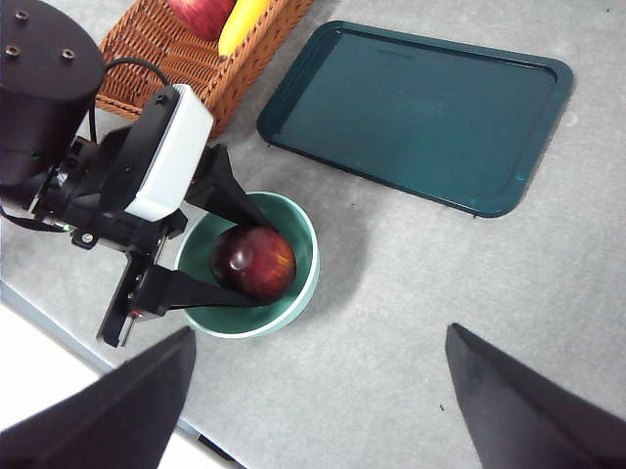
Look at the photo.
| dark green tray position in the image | 430,117 |
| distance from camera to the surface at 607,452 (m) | 0.066 |
